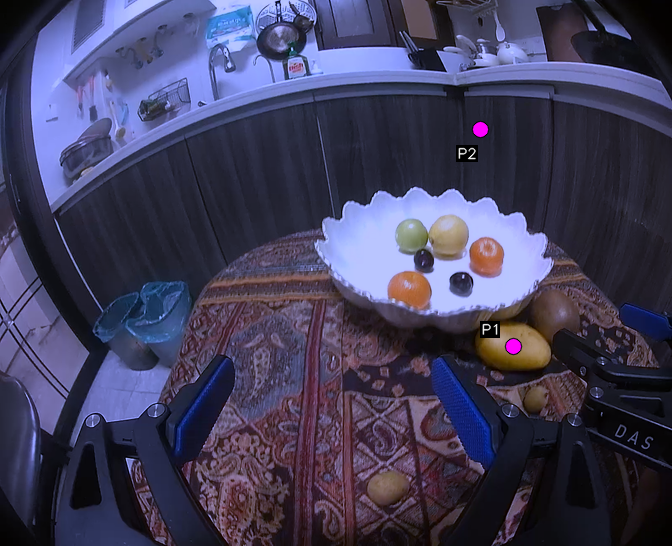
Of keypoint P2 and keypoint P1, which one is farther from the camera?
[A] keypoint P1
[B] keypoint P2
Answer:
B
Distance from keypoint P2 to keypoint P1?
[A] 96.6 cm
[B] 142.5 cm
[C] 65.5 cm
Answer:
C
